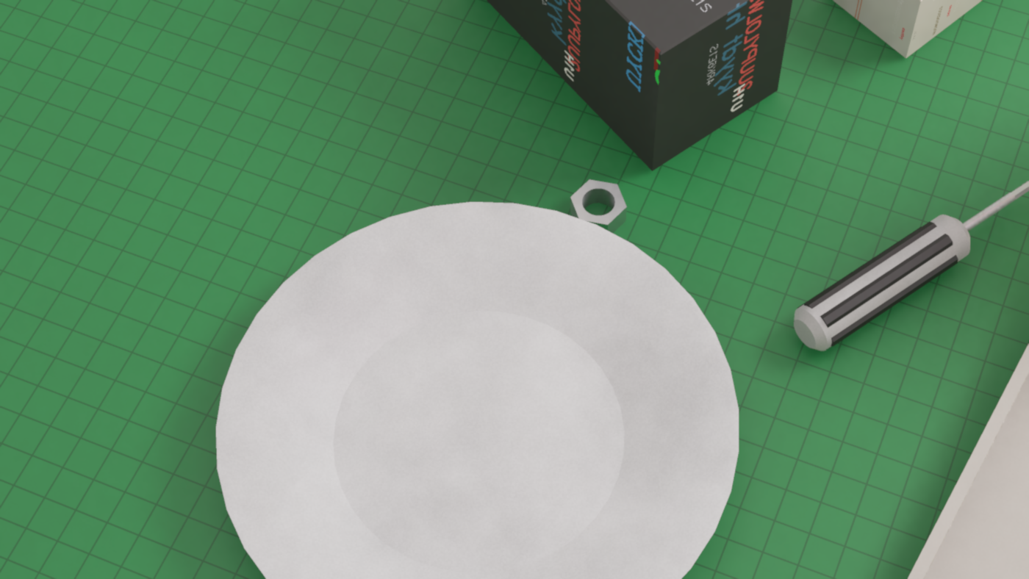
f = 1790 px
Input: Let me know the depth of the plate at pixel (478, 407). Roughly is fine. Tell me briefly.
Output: The z-distance from the camera to the plate at pixel (478, 407) is 66 cm.
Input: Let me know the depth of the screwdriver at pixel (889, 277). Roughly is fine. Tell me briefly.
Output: The z-distance from the camera to the screwdriver at pixel (889, 277) is 66 cm.
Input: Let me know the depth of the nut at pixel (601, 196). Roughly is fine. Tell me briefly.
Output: The z-distance from the camera to the nut at pixel (601, 196) is 70 cm.
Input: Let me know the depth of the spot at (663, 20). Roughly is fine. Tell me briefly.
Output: The z-distance from the camera to the spot at (663, 20) is 66 cm.
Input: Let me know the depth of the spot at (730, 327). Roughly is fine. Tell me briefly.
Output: The z-distance from the camera to the spot at (730, 327) is 68 cm.
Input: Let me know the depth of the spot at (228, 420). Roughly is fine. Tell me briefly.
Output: The z-distance from the camera to the spot at (228, 420) is 64 cm.
